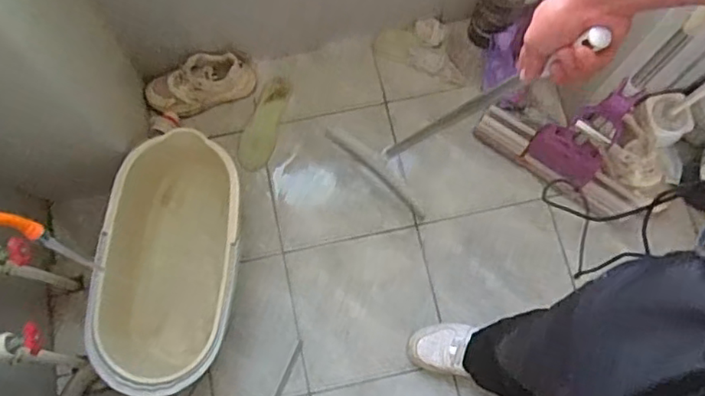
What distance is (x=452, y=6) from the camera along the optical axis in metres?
1.366

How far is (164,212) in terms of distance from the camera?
3.949 ft

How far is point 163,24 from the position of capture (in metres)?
1.181

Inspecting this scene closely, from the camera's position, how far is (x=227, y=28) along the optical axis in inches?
49.48

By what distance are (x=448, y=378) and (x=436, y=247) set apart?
270mm

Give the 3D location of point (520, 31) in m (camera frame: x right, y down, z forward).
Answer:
(0.366, -0.365, 1.299)

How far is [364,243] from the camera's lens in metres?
1.274

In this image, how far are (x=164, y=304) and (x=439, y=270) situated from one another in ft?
1.899

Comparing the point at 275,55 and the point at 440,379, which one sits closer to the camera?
the point at 440,379

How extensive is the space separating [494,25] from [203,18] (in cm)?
62.1

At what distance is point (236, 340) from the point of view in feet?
3.943

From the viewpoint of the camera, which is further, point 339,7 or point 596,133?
point 339,7

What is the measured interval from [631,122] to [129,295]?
43.50 inches

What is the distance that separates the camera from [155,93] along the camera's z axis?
51.37 inches

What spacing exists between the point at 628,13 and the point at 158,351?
106.7 centimetres

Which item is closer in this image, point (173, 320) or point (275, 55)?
point (173, 320)

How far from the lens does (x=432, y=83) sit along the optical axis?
1364 millimetres

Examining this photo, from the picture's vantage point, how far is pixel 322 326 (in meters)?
1.216

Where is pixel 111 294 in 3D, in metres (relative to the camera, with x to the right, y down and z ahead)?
(-0.476, 0.191, 1.163)

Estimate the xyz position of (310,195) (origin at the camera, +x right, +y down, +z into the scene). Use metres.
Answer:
(-0.093, -0.005, 1.300)

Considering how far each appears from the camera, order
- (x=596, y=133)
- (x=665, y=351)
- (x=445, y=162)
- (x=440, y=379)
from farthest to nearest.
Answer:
(x=445, y=162) → (x=440, y=379) → (x=596, y=133) → (x=665, y=351)

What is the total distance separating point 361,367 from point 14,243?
67.9 centimetres

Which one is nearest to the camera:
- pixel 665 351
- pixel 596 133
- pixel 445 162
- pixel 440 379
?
pixel 665 351
